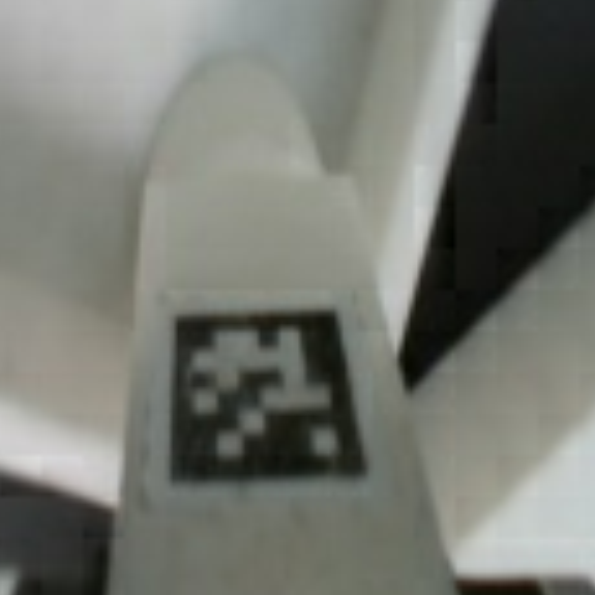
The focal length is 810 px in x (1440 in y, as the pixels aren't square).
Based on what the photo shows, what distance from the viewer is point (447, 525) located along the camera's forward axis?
0.504ft

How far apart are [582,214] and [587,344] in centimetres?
2.2

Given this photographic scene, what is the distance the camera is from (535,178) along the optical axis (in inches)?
6.63

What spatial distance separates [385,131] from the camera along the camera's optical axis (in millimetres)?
151

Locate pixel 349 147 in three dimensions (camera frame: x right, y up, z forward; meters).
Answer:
(0.010, 0.016, 0.154)

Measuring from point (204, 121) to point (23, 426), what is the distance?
0.142ft

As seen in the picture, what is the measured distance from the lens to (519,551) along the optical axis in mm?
152

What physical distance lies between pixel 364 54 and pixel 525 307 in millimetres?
46

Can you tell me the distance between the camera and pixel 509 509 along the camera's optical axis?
0.493 feet

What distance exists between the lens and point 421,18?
146 mm

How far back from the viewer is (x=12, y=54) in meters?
0.14

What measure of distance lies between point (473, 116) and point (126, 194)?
2.67 inches

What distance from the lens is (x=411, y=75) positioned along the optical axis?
148mm

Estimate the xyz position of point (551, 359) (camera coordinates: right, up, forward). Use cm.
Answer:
(4.7, -0.6, 15.9)

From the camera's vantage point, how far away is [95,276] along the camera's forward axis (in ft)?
0.50

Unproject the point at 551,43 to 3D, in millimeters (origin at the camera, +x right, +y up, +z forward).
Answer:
(49, 28, 162)

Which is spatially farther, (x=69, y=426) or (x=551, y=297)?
(x=551, y=297)

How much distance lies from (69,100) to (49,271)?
0.02m

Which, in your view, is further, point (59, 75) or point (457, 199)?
point (457, 199)
